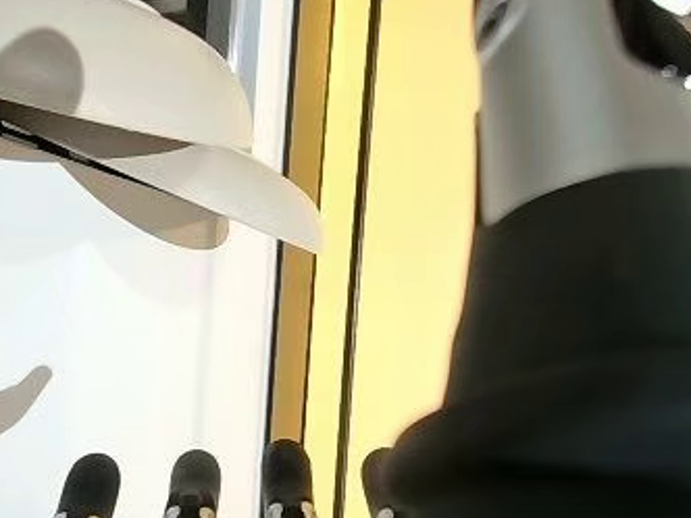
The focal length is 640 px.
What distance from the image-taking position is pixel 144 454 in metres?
0.36

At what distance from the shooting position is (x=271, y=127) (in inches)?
20.13

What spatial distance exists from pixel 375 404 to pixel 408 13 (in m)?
0.31

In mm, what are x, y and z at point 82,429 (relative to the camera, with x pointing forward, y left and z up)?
(291, 128, -83)

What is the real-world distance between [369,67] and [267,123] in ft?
0.31

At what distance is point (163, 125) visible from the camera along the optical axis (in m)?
0.16

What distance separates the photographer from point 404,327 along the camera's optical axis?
0.52 m

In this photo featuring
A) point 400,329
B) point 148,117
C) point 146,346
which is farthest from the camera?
point 400,329

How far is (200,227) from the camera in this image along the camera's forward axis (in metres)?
0.42

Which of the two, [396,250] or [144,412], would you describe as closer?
[144,412]

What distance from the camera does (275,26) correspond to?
0.51 m

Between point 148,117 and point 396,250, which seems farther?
point 396,250

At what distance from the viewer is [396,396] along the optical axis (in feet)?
1.69

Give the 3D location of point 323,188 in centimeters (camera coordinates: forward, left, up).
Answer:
(53.3, 1.9, 5.7)

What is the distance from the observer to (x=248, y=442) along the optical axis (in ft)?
1.62

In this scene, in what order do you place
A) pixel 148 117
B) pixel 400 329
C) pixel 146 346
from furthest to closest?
pixel 400 329 > pixel 146 346 > pixel 148 117

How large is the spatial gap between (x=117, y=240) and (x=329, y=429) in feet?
0.91

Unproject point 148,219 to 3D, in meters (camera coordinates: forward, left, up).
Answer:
(0.349, 0.110, 0.023)

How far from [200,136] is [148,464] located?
0.859 feet

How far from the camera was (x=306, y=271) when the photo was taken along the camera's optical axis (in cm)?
53.3

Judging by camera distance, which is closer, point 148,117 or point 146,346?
point 148,117

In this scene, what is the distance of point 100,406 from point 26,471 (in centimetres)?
6.2

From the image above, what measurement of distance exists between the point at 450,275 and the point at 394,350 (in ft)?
0.24
